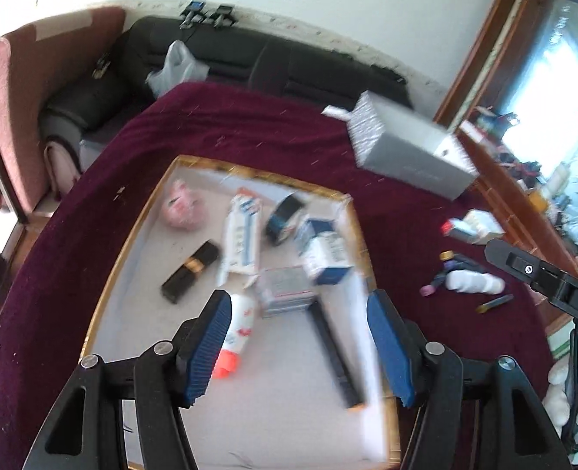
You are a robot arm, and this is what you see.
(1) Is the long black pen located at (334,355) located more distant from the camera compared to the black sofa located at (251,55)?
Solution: No.
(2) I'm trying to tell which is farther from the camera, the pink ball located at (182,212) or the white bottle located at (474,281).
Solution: white bottle
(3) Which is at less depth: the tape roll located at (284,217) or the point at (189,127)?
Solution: tape roll located at (284,217)
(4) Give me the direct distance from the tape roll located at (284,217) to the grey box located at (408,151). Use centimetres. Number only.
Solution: 33.8
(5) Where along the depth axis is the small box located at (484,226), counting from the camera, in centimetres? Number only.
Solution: 46.2
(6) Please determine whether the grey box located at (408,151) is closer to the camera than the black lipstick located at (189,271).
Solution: No.
